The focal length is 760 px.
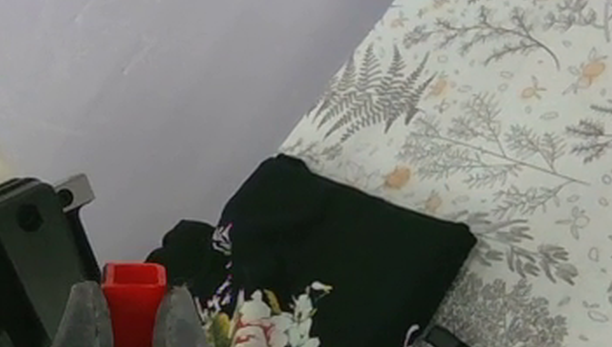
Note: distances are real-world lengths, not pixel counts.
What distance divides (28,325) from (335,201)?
40.1 cm

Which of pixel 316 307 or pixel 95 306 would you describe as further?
pixel 316 307

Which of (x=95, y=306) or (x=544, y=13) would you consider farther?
(x=544, y=13)

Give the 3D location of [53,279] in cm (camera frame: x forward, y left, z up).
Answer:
(21.0, 7.3, -3.1)

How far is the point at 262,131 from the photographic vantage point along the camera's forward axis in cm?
77.2

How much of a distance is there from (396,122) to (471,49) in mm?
78

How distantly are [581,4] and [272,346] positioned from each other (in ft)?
1.053

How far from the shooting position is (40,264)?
0.687 ft

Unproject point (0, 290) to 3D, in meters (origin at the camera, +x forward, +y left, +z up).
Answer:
(0.204, 0.087, -0.033)

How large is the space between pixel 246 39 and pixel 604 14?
0.303 meters

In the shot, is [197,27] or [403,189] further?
[197,27]

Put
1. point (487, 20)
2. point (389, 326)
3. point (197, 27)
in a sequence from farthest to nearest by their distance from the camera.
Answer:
point (197, 27), point (487, 20), point (389, 326)

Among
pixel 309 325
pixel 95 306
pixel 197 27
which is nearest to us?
pixel 95 306

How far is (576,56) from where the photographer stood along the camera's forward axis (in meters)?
0.559

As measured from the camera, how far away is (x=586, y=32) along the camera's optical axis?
1.853 feet

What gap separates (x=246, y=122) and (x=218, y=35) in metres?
0.094

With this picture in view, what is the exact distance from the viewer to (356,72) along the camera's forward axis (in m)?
0.708

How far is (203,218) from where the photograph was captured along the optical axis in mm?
772

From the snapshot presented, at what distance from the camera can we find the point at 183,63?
2.314ft

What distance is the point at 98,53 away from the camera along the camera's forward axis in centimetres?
65.9

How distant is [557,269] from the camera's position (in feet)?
1.571

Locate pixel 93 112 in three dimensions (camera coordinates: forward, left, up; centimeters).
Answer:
(67.5, 19.5, 5.7)

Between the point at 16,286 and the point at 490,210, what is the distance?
38.4cm
